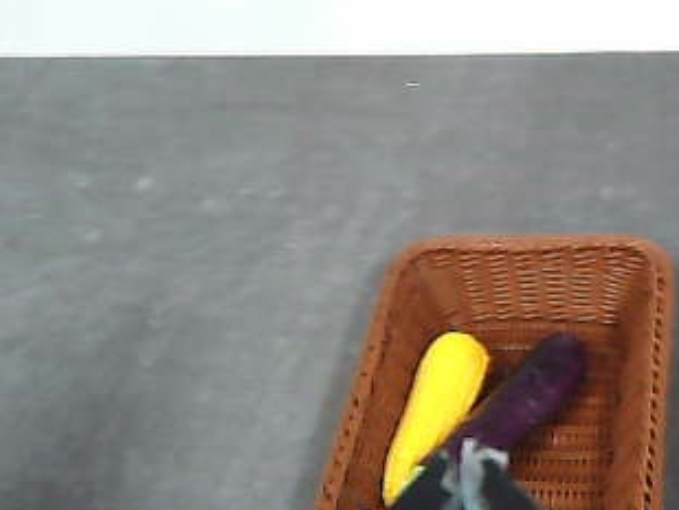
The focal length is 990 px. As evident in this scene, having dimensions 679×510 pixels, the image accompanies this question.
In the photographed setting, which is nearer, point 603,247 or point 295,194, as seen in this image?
point 603,247

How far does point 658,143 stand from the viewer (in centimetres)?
79.3

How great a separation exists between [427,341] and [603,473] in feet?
0.499

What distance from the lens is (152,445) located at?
0.706 m

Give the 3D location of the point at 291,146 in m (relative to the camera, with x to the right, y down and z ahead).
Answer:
(-0.042, -0.097, 0.903)

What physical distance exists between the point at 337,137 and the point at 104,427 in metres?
0.326

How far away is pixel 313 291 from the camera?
77.0 centimetres

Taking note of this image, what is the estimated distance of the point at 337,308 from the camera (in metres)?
0.750

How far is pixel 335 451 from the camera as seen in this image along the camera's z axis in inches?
23.46

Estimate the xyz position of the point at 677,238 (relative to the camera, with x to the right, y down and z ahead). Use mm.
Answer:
(252, -13, 717)

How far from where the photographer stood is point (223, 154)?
91.5cm

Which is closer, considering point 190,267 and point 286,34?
point 190,267

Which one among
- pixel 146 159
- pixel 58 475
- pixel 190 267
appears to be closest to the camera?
pixel 58 475

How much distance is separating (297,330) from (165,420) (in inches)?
4.41

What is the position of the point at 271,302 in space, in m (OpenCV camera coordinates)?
(-0.052, 0.036, 0.773)

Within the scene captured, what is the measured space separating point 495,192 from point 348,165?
138mm

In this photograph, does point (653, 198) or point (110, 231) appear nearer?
point (653, 198)

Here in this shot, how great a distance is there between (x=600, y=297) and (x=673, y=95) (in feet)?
0.857

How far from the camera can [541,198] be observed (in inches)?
30.68

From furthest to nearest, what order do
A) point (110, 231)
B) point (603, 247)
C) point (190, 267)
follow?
point (110, 231) > point (190, 267) > point (603, 247)

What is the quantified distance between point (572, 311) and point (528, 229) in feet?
0.351

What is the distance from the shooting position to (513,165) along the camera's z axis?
2.673ft

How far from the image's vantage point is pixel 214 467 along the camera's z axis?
0.679 metres
